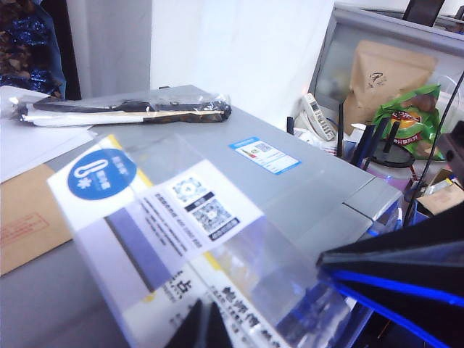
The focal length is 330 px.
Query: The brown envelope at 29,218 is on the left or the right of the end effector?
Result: Looks like left.
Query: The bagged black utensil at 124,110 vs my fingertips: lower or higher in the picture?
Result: In the picture, the bagged black utensil at 124,110 appears higher than the fingertips.
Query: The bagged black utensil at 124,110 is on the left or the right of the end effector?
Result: Looks like left.
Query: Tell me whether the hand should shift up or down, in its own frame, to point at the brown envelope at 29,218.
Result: You'd move down.
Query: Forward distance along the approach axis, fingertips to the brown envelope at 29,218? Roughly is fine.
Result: Looks like 10cm.
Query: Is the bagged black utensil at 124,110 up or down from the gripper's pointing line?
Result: Move down.
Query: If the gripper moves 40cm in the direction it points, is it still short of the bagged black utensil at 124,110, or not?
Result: No
